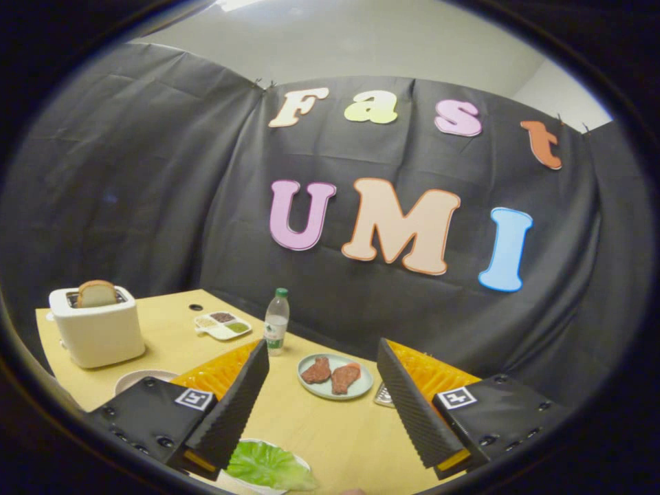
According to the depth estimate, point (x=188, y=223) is 92.2 cm from the camera.
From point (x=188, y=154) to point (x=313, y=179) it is 66.6 cm.
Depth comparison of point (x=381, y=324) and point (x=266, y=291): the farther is point (x=266, y=291).
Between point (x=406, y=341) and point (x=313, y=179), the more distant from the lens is point (x=313, y=179).
